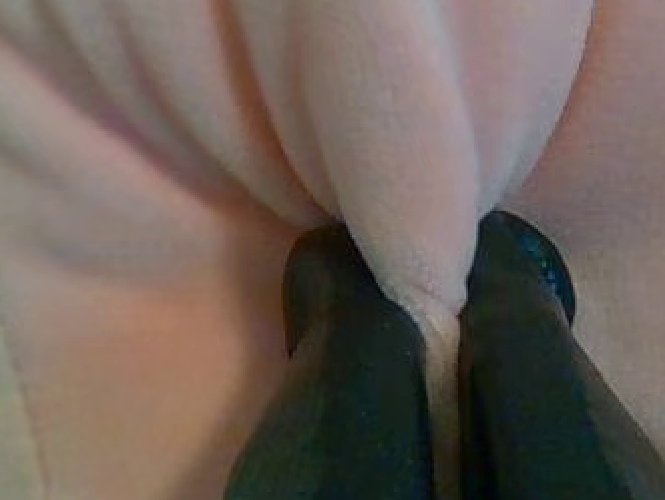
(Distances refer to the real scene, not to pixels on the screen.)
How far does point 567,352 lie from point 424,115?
0.03 m

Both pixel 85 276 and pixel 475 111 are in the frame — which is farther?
pixel 85 276

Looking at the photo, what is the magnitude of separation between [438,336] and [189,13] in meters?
0.04

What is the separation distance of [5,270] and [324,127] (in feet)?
0.17

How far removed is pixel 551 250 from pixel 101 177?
0.182 feet

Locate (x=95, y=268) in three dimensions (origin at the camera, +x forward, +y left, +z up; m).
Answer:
(0.105, 0.030, -0.002)

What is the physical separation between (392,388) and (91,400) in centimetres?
4.9

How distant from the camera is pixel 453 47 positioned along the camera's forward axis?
0.08 meters

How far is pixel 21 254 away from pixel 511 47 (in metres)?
0.07

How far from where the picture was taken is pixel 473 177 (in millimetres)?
84

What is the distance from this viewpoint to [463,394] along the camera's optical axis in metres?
0.08

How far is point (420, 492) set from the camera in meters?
0.06

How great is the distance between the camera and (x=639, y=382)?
103 mm

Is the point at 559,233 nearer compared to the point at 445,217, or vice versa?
the point at 445,217

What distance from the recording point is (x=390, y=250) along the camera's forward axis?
0.08 meters

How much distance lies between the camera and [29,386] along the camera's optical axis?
0.11m

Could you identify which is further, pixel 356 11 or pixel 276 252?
pixel 276 252

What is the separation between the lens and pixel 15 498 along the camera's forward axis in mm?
104

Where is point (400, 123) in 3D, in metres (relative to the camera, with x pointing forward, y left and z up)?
(0.079, -0.007, 0.012)

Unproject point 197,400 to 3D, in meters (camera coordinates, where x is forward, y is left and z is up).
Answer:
(0.103, 0.016, -0.018)

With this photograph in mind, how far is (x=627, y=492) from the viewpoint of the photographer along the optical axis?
63 mm
